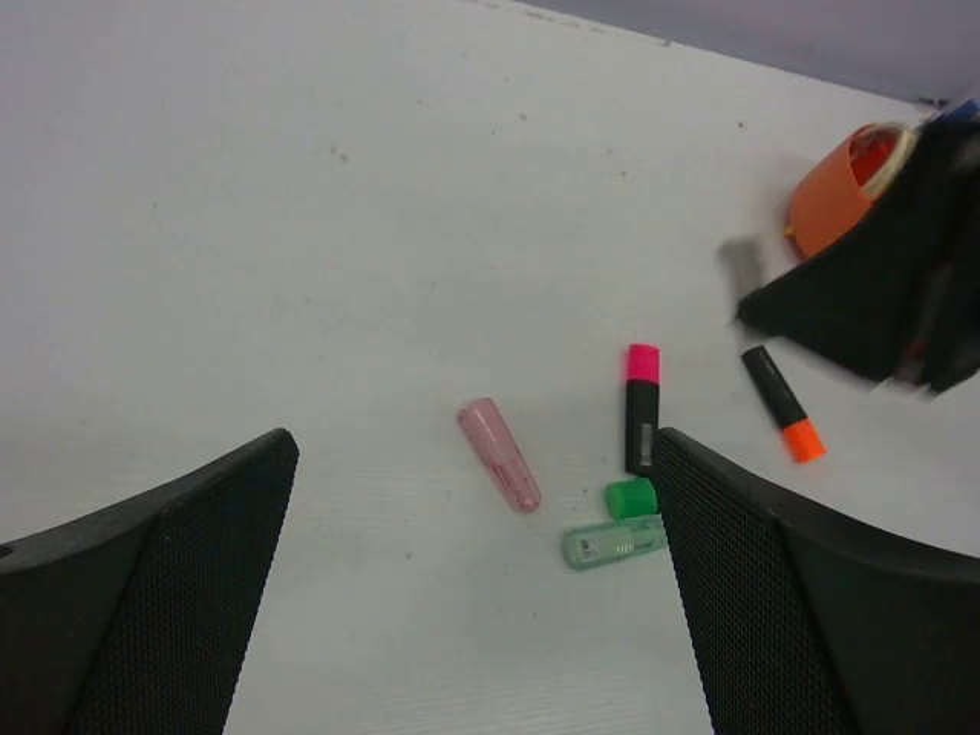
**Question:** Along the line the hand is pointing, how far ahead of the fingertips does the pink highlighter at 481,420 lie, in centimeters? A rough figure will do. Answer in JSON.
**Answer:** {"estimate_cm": 17}

